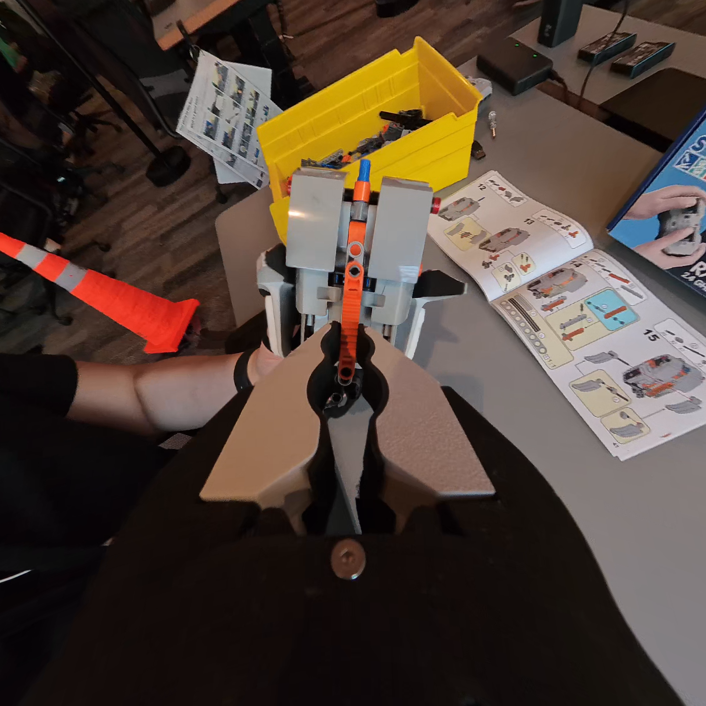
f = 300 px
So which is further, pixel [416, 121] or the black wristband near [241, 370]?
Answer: pixel [416, 121]
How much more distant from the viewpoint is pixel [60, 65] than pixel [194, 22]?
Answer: about 190.4 centimetres
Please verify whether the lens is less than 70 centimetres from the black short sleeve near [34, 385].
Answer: yes
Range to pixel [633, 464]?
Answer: about 24.3 centimetres
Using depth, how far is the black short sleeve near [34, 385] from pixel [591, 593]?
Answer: about 42.6 centimetres
